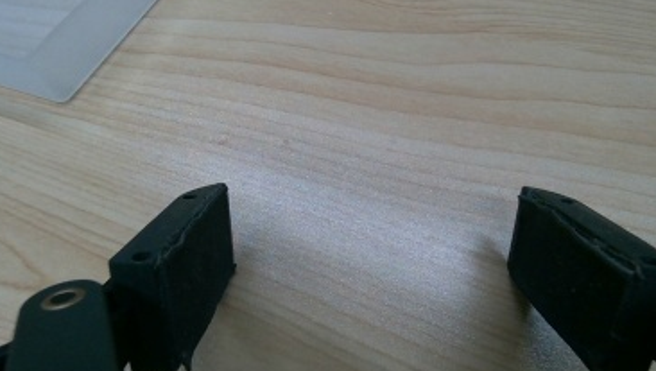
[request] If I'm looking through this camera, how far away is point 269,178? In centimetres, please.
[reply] 11.6 centimeters
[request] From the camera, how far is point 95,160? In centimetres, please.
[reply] 12.0 centimeters
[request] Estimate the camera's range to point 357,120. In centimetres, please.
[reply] 12.6 centimeters
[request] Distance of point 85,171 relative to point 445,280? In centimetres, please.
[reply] 10.9 centimeters
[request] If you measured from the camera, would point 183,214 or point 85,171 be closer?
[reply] Point 183,214
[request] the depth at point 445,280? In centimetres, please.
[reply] 9.9 centimeters
